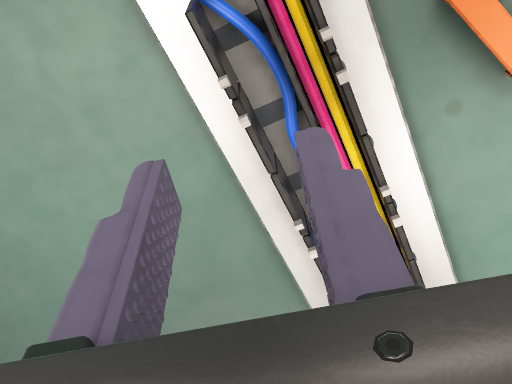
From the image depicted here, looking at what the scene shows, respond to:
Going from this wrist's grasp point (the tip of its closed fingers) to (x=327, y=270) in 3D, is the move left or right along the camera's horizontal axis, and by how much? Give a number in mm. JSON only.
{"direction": "right", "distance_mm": 21}

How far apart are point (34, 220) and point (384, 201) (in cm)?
18.9

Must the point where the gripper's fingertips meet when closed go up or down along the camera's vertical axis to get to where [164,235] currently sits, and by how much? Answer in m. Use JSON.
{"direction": "down", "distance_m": 0.019}

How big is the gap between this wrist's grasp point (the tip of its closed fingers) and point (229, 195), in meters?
0.109

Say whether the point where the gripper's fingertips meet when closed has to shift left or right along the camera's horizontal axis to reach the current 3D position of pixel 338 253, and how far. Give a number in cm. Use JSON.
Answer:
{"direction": "right", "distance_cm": 2.3}

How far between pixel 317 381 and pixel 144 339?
0.085ft

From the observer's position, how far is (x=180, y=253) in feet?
0.921

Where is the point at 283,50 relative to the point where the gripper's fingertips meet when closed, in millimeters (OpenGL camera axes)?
(18, 50, -37)

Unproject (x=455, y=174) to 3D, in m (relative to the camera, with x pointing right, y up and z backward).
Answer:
(0.109, 0.010, -0.259)

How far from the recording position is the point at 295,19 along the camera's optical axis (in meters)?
0.191

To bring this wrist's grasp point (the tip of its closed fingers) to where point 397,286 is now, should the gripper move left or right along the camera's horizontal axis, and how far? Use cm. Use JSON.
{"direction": "right", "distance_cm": 3.1}

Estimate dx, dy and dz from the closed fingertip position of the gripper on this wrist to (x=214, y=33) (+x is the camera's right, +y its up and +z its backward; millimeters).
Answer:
(-11, 61, -50)

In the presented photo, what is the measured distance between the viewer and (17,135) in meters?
0.237

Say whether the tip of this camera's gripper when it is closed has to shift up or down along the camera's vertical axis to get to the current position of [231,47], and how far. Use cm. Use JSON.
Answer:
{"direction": "up", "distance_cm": 5.6}

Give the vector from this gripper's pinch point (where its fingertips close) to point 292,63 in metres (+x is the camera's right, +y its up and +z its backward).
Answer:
(0.023, 0.051, -0.058)

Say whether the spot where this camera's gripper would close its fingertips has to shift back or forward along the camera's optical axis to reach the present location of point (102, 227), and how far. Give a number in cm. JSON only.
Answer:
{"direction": "back", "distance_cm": 3.3}

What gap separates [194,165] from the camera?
0.819 feet

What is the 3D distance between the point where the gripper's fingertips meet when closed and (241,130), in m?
0.082

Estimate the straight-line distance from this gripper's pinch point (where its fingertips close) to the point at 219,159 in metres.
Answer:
0.097
